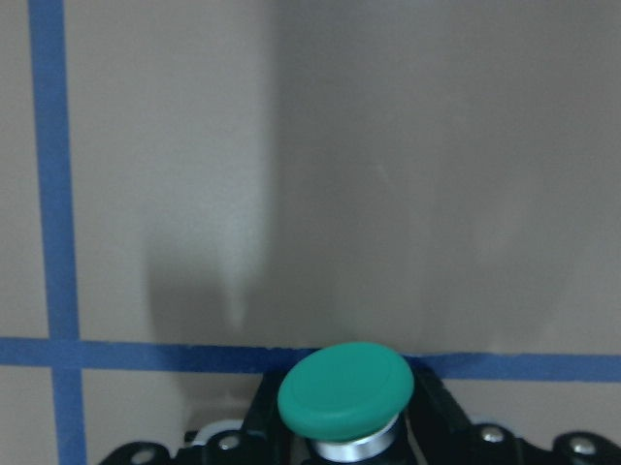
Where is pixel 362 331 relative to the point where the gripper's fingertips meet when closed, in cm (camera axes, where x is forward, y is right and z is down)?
(0.9, 0.6, -2.1)

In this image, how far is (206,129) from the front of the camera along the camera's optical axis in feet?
0.507

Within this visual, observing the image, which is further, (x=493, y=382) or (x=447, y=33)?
(x=493, y=382)

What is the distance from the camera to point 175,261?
16.5 cm

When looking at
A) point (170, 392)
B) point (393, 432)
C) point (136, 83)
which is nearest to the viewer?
point (393, 432)

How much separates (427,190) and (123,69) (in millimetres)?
111

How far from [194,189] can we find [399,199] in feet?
0.238

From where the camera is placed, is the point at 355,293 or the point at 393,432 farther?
the point at 355,293

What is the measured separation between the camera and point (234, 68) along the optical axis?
0.149m

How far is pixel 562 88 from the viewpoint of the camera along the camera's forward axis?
15.1 centimetres

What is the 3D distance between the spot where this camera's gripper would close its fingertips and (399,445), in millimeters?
35

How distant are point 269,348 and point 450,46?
0.124 metres

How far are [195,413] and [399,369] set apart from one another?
8.8cm

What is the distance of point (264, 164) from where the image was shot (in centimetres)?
15.6

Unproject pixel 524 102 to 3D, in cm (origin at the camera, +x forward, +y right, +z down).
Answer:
(15.2, 7.1, -4.4)

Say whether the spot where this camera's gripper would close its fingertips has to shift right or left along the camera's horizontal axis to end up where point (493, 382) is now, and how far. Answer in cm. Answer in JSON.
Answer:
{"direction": "right", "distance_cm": 5.6}

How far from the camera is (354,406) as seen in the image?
0.397ft

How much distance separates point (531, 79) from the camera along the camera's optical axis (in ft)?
0.492

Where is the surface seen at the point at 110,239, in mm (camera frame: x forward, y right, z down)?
(163, -74, 3)

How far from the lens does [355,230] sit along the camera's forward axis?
16.0cm

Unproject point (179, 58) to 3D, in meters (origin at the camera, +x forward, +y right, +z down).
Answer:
(0.149, -0.045, -0.058)

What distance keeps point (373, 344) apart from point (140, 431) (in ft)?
0.332

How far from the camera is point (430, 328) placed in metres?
0.170

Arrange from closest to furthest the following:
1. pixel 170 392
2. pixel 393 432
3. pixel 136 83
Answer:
pixel 393 432
pixel 136 83
pixel 170 392

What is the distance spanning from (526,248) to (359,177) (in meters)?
0.068

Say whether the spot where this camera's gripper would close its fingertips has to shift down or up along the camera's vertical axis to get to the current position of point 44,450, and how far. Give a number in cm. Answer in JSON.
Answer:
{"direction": "down", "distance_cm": 2.6}
